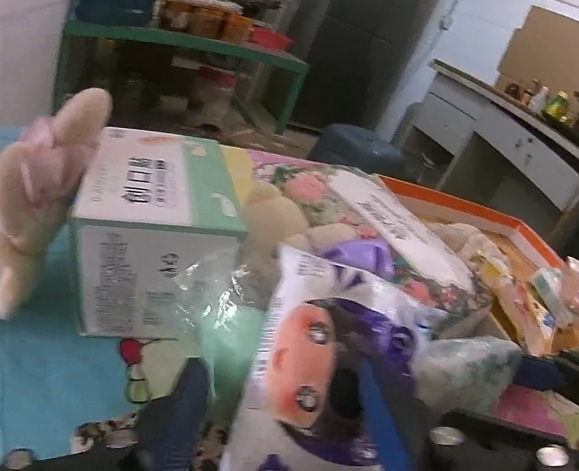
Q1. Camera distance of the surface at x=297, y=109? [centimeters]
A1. 229.3 centimeters

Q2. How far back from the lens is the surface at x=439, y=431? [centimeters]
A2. 6.8 centimeters

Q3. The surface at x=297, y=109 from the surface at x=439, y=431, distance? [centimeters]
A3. 238.7 centimeters

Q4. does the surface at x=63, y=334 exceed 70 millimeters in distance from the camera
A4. Yes

